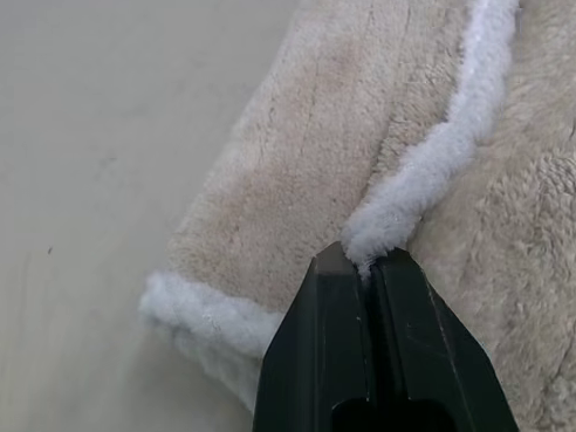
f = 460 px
Input: Find the difference in distance from the camera, the spot at column 104, row 326 versus the spot at column 511, row 124. I need it in m. No need to be exact.
Output: approximately 0.06 metres
Input: Tell me the distance from the viewpoint to the spot at column 377, row 285. I need it in m. No need to be exact.
Output: approximately 0.07 metres
Input: Say the depth of the spot at column 547, row 8. I need it in m. No need to be exact.
Output: approximately 0.10 metres
Input: How far does the camera sit from the spot at column 172, row 137, in m? No need to be exact.
Output: approximately 0.18 metres
Input: From where this photo was taken, how far away is the spot at column 344, row 254, in m? No need to be exact.
Output: approximately 0.08 metres
